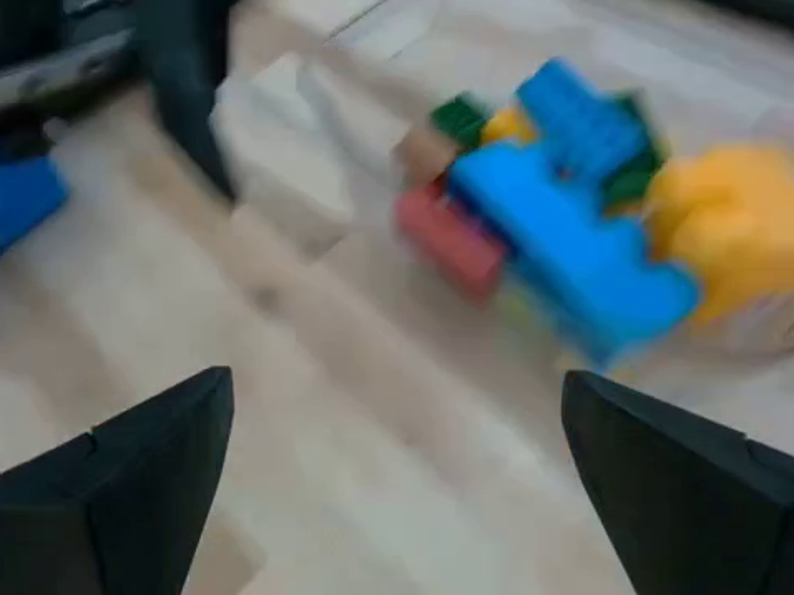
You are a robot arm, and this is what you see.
gripper-frame vertical shift to the yellow plastic toy at 741,221 ... 0.3 centimetres up
the yellow plastic toy at 741,221 horizontal offset from tool tip ... 16.7 centimetres to the right
the yellow plastic toy at 741,221 offset from fingertips along pointing direction ... 14.3 centimetres
